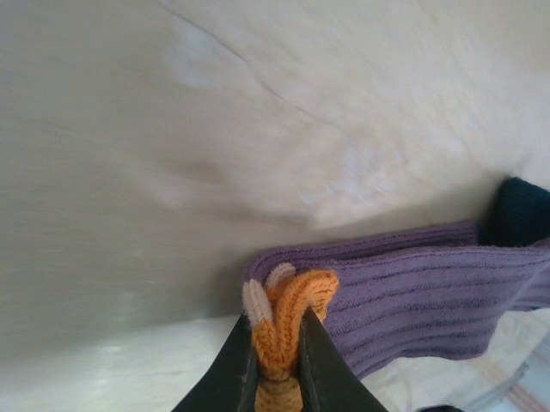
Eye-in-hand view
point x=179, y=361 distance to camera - 3.8 in
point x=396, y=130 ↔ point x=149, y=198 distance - 2.8 in
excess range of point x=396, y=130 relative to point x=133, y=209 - 1.1 in
